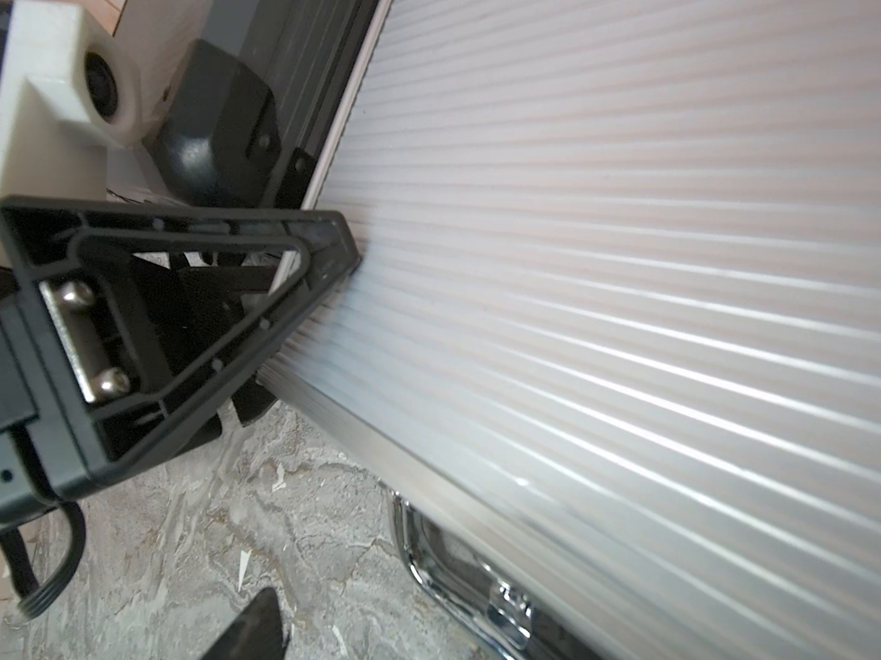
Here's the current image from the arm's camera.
end effector approach offset of the ribbed silver case at pixel (701, 259) (centimetres) = 0.9
end effector approach offset of the chrome handle at pixel (457, 591) (centimetres) = 3.7
the ribbed silver case at pixel (701, 259) lateral displacement from the gripper axis (centimetres; positive means right) = +4.4
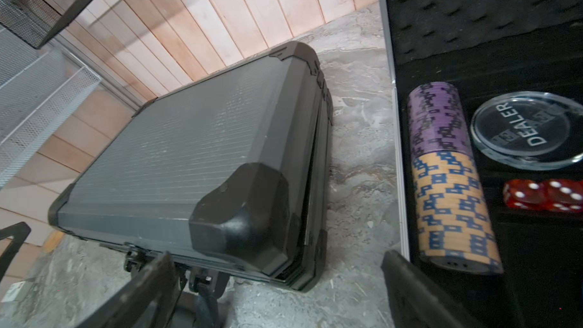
end effector approach offset of the dealer button (centimetres) = 8.4
the dealer button lateral displacement from the gripper axis (centimetres; positive means right) = +18.3
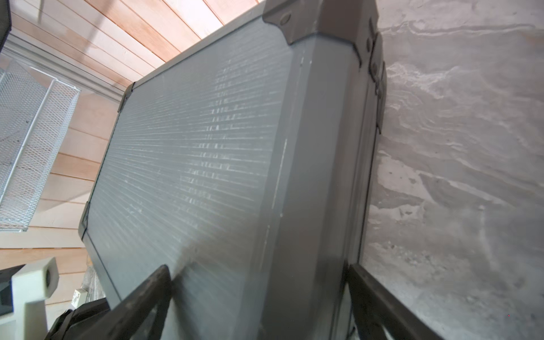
end effector approach offset of the ribbed lid at pixel (191, 147) (centimetres) = 5.1
the ribbed lid at pixel (191, 147) lateral displacement from the gripper axis (centimetres; count right as positive) = -4.5
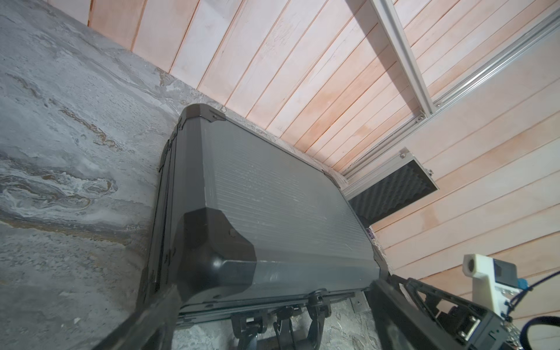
end effector approach offset of the black corner cap at pixel (218, 242) (centimetres) = 4.1
the black corner cap at pixel (218, 242) lateral displacement from the gripper axis (centimetres; count right as positive) = -3.9
